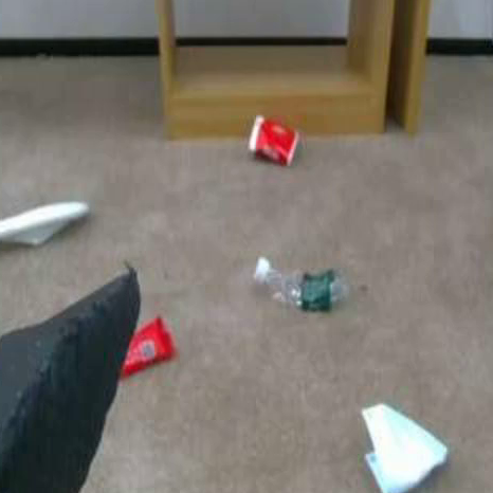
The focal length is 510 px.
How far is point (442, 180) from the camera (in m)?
1.24
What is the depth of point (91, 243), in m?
0.99
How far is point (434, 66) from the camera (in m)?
1.89
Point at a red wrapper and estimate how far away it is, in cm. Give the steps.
Position in the image: (273, 141)
Edge pixels: (252, 133), (295, 149)
Size in the image = sqrt((295 - 252)^2 + (149 - 133)^2) = 46 px
Physical size: about 10.9 cm
Distance = focal length * physical size / size in the image = 510 * 10.9 / 46 = 120.8 cm
